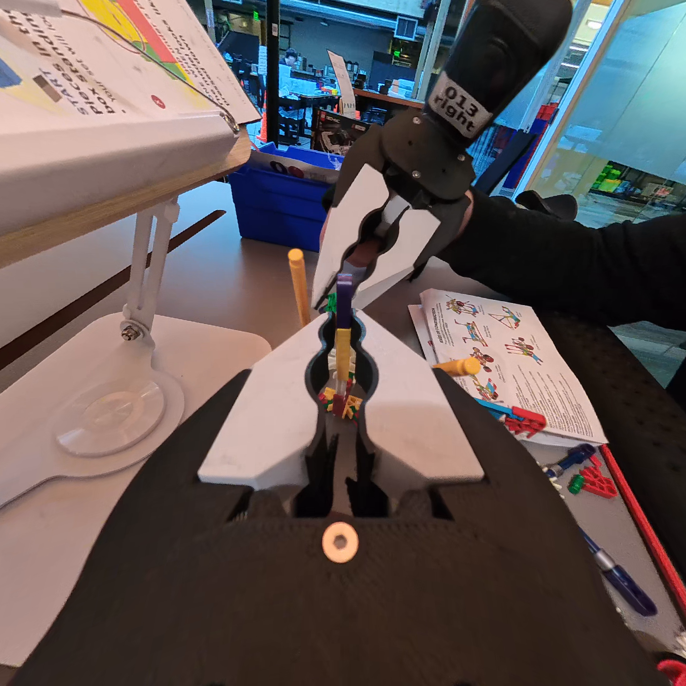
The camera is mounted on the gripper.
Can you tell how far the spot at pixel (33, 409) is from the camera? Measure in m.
0.199 m

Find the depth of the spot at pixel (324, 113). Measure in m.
1.588 m

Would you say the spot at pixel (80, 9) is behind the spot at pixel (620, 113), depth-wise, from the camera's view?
no

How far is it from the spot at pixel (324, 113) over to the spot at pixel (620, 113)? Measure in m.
3.142 m

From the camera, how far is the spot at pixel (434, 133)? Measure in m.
0.203 m

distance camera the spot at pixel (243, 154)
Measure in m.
0.202 m

